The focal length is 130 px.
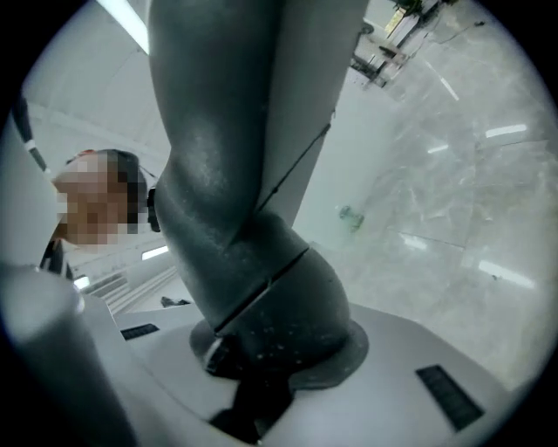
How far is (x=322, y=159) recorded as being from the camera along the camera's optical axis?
798 millimetres

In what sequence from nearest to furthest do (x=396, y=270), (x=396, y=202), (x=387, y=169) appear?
(x=396, y=270), (x=396, y=202), (x=387, y=169)

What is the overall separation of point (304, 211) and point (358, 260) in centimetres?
43.8

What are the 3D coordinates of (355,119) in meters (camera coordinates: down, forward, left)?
(-0.808, 0.758, -0.553)

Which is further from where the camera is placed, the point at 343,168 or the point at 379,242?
the point at 343,168

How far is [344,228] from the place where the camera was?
85.7 cm

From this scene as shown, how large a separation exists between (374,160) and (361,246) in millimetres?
649

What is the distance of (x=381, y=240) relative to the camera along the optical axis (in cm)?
57.1

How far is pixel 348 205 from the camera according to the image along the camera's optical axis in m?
0.798

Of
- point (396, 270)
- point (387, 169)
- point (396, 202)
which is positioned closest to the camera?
point (396, 270)

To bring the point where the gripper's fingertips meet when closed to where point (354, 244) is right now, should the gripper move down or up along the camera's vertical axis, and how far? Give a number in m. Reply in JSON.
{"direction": "down", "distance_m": 0.066}

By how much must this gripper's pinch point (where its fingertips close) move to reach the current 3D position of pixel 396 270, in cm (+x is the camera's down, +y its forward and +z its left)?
(12.6, 31.4, -47.0)

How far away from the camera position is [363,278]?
57.3cm

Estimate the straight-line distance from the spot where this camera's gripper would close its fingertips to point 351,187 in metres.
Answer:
0.918

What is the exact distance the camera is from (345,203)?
0.833m

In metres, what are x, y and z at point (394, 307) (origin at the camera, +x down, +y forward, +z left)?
(0.299, 0.347, -0.411)

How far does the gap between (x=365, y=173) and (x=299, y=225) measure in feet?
1.998

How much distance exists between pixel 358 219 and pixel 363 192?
8.30 inches

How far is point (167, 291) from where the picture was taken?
3115 mm

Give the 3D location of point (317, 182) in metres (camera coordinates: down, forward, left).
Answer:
(-0.285, 0.815, -0.231)

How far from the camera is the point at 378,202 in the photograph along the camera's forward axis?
703mm

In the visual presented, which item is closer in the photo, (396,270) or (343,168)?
(396,270)

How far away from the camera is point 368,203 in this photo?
803mm

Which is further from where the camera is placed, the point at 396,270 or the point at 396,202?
the point at 396,202

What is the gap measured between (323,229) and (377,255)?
379 mm

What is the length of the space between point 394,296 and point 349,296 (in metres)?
0.256
